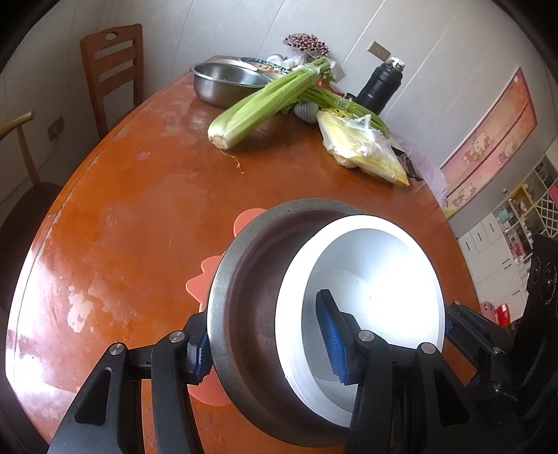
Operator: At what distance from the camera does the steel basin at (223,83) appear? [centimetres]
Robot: Somewhere near 28.7 centimetres.
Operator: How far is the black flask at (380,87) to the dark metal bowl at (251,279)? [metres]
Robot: The distance is about 0.747 metres.
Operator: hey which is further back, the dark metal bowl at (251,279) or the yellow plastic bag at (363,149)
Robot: The farther one is the yellow plastic bag.
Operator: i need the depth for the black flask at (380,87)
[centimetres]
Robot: Depth: 51.2 centimetres.
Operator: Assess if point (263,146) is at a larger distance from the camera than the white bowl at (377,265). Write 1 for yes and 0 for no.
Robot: 1
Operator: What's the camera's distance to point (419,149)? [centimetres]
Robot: Looks like 115.0 centimetres.
